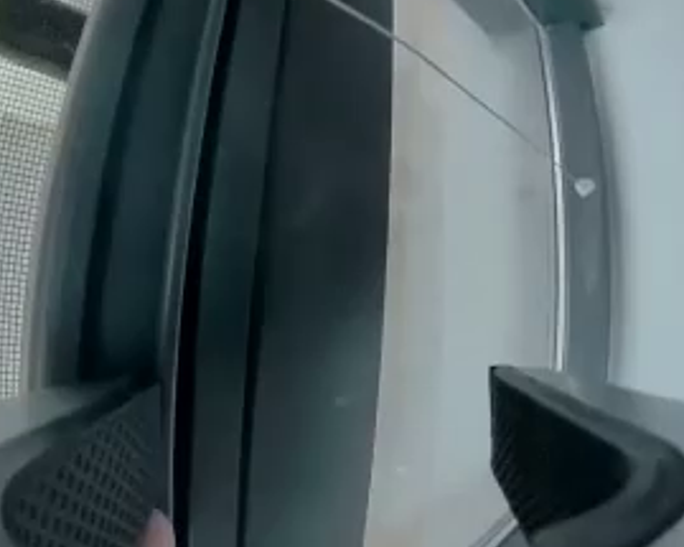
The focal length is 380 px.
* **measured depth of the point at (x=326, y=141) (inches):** 4.4
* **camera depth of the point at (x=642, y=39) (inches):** 20.6
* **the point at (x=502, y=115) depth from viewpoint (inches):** 19.6
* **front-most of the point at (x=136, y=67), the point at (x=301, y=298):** point at (x=136, y=67)
